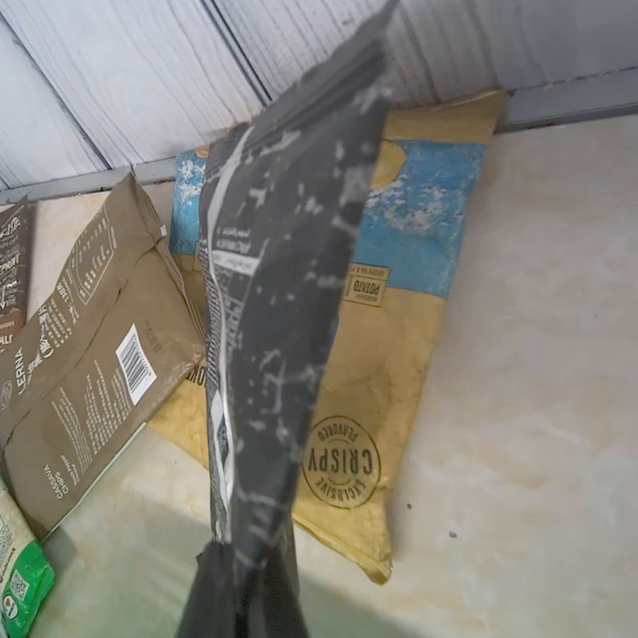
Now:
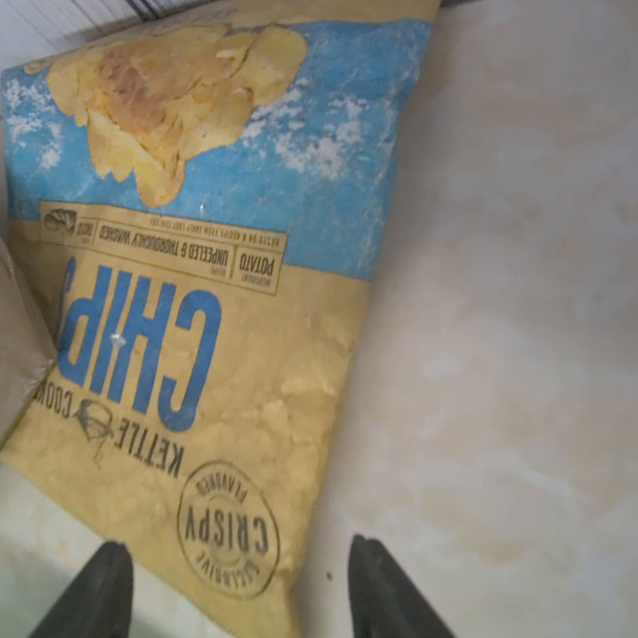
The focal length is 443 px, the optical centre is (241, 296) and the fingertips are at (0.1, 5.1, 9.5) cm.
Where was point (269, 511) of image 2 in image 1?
[374, 446]
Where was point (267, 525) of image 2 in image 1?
[372, 455]
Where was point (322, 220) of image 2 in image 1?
[414, 260]
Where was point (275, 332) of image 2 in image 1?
[380, 330]
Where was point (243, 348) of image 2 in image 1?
[356, 341]
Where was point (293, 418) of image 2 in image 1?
[392, 385]
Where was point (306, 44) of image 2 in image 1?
[405, 153]
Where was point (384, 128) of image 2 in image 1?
[457, 206]
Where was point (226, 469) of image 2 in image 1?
[341, 420]
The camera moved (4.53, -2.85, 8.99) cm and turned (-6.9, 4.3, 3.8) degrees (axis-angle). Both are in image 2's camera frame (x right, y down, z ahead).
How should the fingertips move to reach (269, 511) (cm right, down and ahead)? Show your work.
In image 1: (374, 446)
Lens distortion: small
Corrected for the turn = (374, 446) rotated by (6.9, -4.3, -3.8) degrees = (342, 379)
Shift in y = 379 - 511 = -132 px
Pixels from centre = 379 - 296 = 83 px
Depth = (focal length * move down - pixels from centre * move ahead) / shift = (443 * (-2.85) - 83 * 8.99) / (-132) = (-1262.55 - 746.17) / (-132) = -2008.72 / (-132) = 15.2 cm
Right of the camera: about 1.0 cm
Down from the camera: about 6.9 cm
From the fingertips = (right, down, depth) - fingertips = (1.0, 6.9, 15.2) - (0.1, 5.1, 9.5) = (0.9, 1.8, 5.7) cm
If I closed now, would that point be between the fingertips? no
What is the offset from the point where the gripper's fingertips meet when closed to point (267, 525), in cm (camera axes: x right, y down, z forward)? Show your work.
In image 1: (372, 455)
Lens distortion: small
Corrected for the turn = (372, 455) rotated by (6.9, -4.3, -3.8) degrees = (341, 387)
Shift in y = 387 - 525 = -138 px
Pixels from centre = 387 - 296 = 91 px
Depth = (focal length * move down - pixels from centre * move ahead) / shift = (443 * (-2.85) - 91 * 8.99) / (-138) = (-1262.55 - 818.09) / (-138) = -2080.64 / (-138) = 15.1 cm
Right of the camera: about 0.9 cm
Down from the camera: about 7.3 cm
From the fingertips = (right, down, depth) - fingertips = (0.9, 7.3, 15.1) - (0.1, 5.1, 9.5) = (0.8, 2.2, 5.6) cm
If I closed now, would that point be between the fingertips? no
